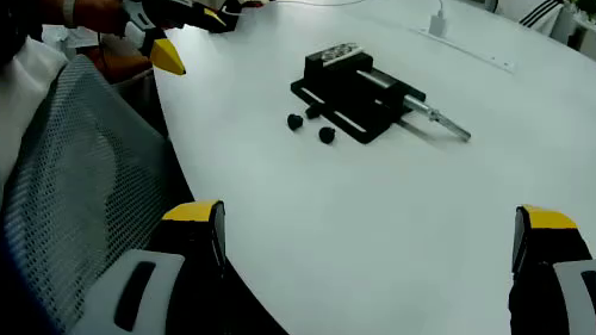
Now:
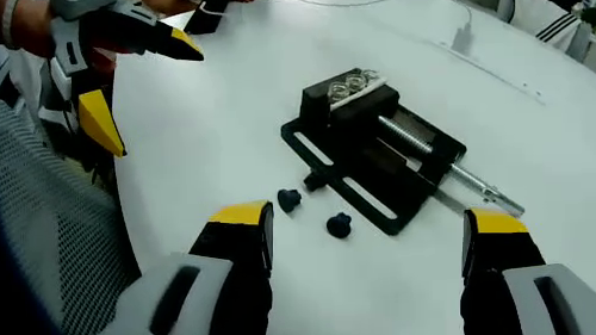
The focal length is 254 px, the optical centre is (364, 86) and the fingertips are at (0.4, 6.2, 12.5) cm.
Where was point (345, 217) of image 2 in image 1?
[331, 129]
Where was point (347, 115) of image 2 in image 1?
[334, 69]
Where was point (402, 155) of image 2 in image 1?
[373, 94]
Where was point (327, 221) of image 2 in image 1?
[319, 132]
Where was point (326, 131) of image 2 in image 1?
[321, 82]
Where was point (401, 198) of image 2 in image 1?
[370, 120]
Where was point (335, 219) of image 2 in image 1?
[324, 130]
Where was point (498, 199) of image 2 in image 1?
[442, 120]
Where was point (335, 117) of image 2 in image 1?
[326, 70]
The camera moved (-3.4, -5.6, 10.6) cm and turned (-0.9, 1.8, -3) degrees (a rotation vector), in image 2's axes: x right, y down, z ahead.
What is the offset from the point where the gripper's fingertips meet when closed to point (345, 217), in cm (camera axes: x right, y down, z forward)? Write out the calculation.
Same point in image 1: (331, 129)
Lens distortion: too large to triangulate
Estimated depth ≈ 16.8 cm
Right of the camera ≈ -1.4 cm
Down from the camera ≈ 9.6 cm
Offset = (right, down, depth) - fingertips = (-1.4, 9.6, 16.8) - (0.4, 6.2, 12.5) = (-1.8, 3.4, 4.3) cm
Between the fingers? no
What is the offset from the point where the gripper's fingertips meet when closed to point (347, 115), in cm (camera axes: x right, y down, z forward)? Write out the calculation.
Same point in image 1: (334, 69)
Lens distortion: small
With the camera's turn undone = (334, 69) rotated by (0.9, -1.8, 3) degrees = (327, 63)
Parallax in y = 63 - 115 = -52 px
Pixels from centre = 63 - 86 = -23 px
Depth = (focal length * move down - pixels from centre * move ahead) / parallax = (254 * (-5.6) - (-23) * 10.6) / (-52) = (-1422.4 - (-243.8)) / (-52) = -1178.6 / (-52) = 22.7 cm
Right of the camera = (x - centre x) * depth / focal length = (347 - 364) * 22.7 / 254 = -1.5 cm
Down from the camera = (y - centre y) * depth / focal length = (115 - 86) * 22.7 / 254 = 2.6 cm
Offset = (right, down, depth) - fingertips = (-1.5, 2.6, 22.7) - (0.4, 6.2, 12.5) = (-1.9, -3.6, 10.2) cm
Between the fingers? no
